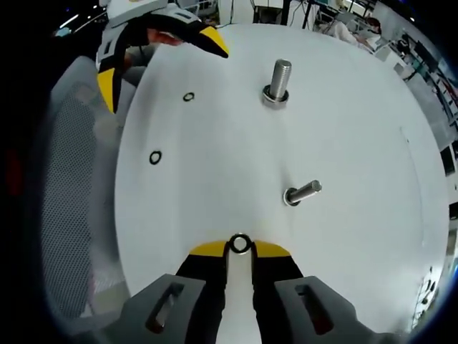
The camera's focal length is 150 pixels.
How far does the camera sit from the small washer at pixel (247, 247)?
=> 123 millimetres
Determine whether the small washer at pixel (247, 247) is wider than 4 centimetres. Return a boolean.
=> false
